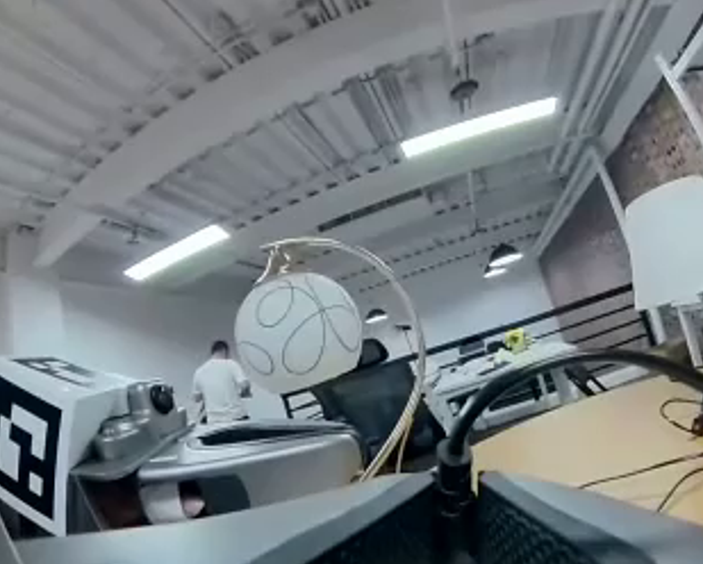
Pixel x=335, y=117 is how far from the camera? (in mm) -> Approximately 2595 millimeters
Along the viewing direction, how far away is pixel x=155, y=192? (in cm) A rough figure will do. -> Approximately 295 centimeters
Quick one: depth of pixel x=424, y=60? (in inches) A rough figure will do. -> Approximately 84 inches
